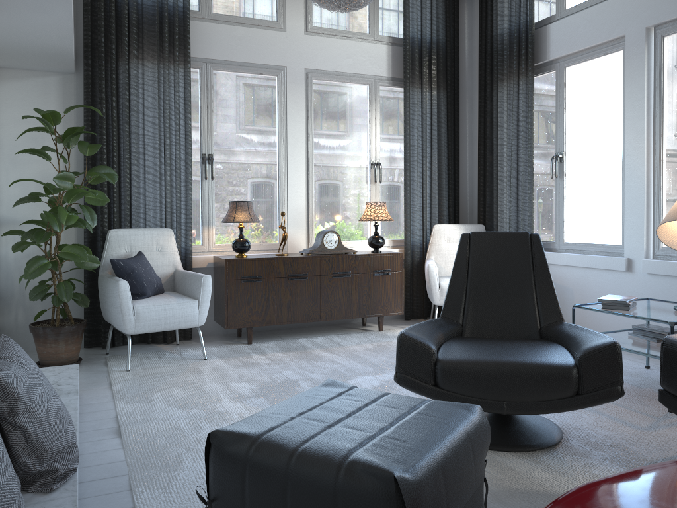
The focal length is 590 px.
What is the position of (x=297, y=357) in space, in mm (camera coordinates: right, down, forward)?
(-258, 804, 3710)

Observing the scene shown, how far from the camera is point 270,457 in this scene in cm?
134

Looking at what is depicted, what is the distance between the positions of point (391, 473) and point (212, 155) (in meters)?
3.55

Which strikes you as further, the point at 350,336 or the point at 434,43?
the point at 434,43

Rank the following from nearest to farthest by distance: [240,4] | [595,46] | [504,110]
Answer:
1. [595,46]
2. [240,4]
3. [504,110]

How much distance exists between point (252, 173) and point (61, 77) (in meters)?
1.48

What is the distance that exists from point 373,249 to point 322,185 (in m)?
0.71

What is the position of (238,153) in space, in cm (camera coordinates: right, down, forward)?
(-77, -60, 453)

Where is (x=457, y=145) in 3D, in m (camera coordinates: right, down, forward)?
(1.06, -0.76, 5.20)

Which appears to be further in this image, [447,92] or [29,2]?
[447,92]

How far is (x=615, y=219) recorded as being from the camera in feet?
13.3

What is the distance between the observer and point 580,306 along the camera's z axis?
3.09 metres

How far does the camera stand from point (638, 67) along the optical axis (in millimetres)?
3782

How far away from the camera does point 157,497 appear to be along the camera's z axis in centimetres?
187

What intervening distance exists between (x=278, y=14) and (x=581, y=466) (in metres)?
3.83

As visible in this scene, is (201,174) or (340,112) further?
(340,112)

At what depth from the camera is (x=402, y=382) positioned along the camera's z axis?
2243mm

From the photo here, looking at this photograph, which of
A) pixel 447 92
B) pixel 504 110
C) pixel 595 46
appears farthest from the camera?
pixel 447 92

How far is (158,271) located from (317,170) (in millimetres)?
1527

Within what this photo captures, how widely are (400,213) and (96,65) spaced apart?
266cm

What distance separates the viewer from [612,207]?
406 cm

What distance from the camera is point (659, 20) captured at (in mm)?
3644

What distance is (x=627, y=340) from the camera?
3.04 m
